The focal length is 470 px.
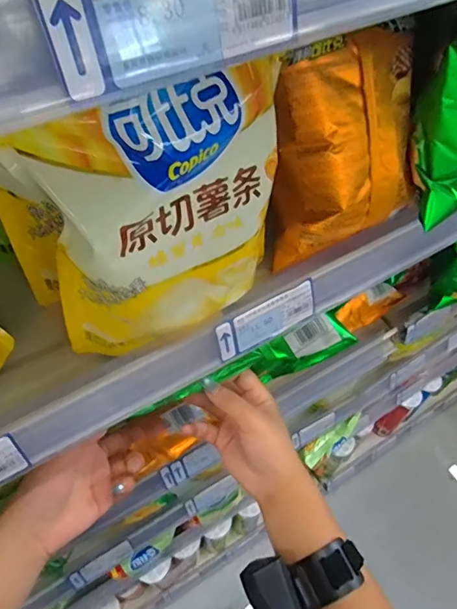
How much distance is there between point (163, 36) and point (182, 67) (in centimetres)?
1.3

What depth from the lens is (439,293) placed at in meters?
0.64

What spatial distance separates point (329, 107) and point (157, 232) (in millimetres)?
166

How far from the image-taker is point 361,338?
26.09 inches

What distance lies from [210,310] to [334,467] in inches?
42.41

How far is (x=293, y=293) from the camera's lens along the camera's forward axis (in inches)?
15.23

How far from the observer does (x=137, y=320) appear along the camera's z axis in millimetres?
304

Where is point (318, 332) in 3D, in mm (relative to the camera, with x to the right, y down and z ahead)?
(97, 30, 508)

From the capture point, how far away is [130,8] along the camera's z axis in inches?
5.99

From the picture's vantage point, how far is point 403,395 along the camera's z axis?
3.812 feet

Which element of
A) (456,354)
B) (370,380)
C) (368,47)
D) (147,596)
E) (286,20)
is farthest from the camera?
(456,354)

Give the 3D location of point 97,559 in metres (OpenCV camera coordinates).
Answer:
(-0.197, 0.382, 0.707)

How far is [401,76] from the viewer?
360 mm

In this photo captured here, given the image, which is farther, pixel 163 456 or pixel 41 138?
pixel 163 456

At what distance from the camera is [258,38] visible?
0.587 feet

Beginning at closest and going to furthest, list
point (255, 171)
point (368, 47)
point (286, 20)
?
point (286, 20)
point (255, 171)
point (368, 47)

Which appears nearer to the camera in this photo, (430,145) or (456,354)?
(430,145)

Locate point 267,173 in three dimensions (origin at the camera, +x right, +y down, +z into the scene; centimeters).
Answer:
(2.4, -8.1, 29.0)

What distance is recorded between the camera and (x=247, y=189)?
0.29 metres

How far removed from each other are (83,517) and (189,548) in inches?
25.99

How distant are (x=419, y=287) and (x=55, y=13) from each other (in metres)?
0.66

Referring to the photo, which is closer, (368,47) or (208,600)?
(368,47)

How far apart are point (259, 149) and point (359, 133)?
0.11 metres
